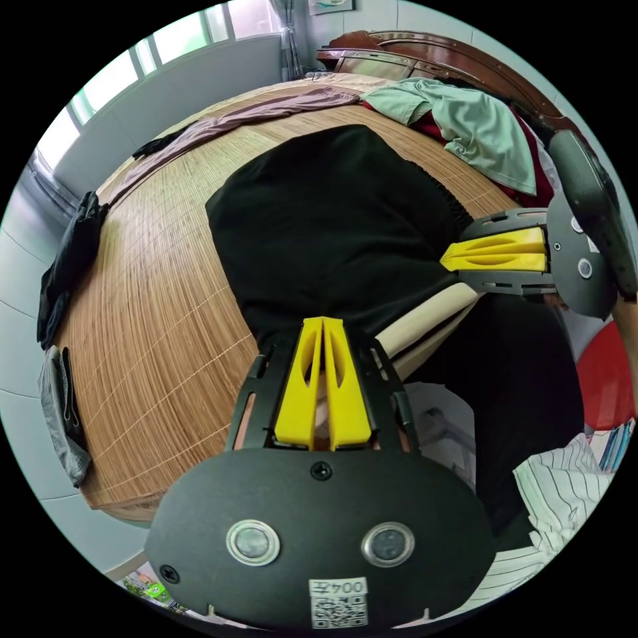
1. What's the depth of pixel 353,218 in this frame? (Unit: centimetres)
18.5 centimetres
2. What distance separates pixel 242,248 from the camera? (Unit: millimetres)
194 millimetres
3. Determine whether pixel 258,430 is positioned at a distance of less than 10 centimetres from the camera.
yep
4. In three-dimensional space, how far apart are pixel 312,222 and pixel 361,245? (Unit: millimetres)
61 millimetres
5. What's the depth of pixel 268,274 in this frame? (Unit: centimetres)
18.3 centimetres
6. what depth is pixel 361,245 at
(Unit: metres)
0.173 metres
